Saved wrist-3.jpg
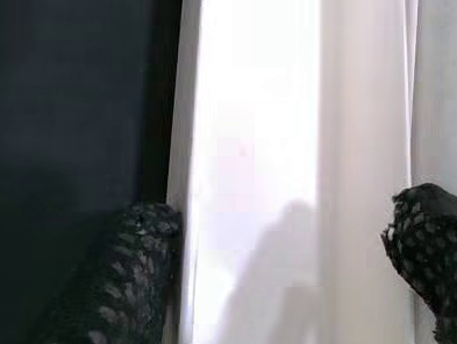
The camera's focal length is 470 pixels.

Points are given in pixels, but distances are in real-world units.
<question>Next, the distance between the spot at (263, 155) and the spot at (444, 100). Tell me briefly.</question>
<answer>Approximately 0.047 m.</answer>
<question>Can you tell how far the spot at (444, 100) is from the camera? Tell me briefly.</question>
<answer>Somewhere near 0.097 m.</answer>
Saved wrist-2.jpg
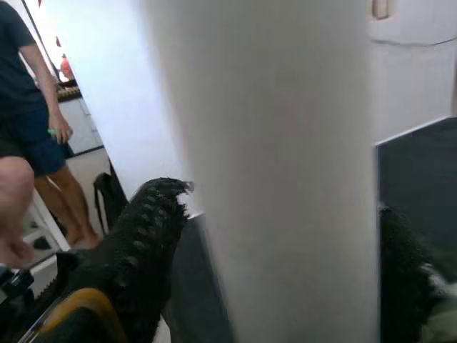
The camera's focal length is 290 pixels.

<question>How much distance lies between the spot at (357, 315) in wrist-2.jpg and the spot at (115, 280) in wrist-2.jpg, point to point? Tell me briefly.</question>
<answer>~0.053 m</answer>
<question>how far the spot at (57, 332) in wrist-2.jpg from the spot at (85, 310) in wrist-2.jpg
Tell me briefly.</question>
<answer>approx 0.006 m</answer>
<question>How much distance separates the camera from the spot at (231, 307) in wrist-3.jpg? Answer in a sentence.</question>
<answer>Its depth is about 0.111 m.</answer>
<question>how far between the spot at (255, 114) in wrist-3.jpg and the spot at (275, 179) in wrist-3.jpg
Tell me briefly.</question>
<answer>Roughly 0.018 m.</answer>
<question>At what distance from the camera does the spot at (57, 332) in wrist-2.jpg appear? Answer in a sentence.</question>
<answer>It's about 0.055 m away.</answer>
